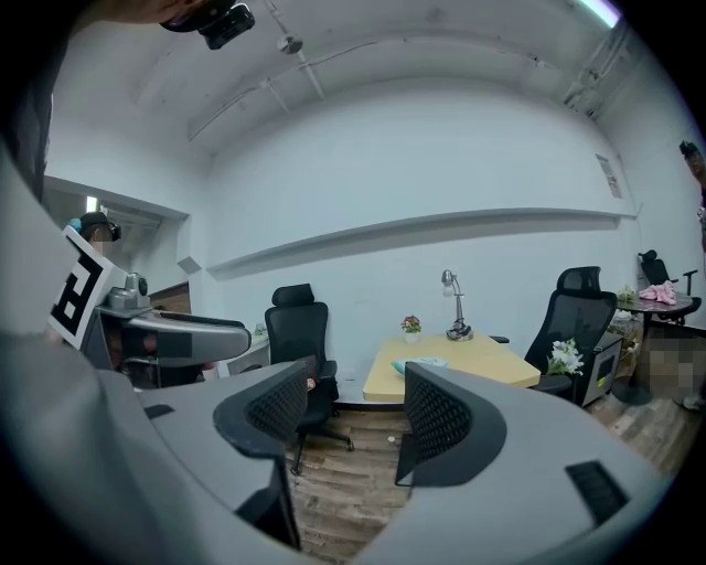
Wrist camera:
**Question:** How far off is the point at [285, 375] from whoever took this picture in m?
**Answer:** 0.073 m

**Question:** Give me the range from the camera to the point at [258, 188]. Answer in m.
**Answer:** 1.350 m

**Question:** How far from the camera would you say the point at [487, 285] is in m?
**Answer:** 1.034 m

